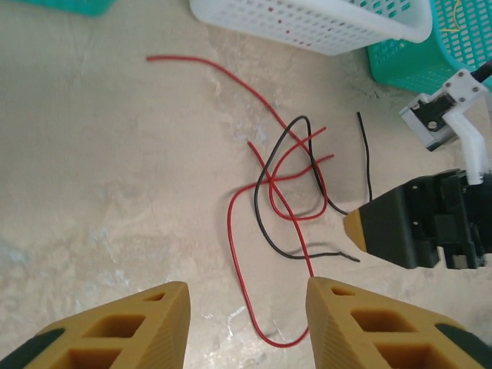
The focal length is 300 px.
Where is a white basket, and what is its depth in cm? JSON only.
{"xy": [330, 27], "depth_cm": 28.3}
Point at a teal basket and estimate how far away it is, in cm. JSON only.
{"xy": [403, 64], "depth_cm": 36.5}
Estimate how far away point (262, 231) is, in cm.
28.4
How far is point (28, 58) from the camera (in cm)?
21.2
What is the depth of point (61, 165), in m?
0.211
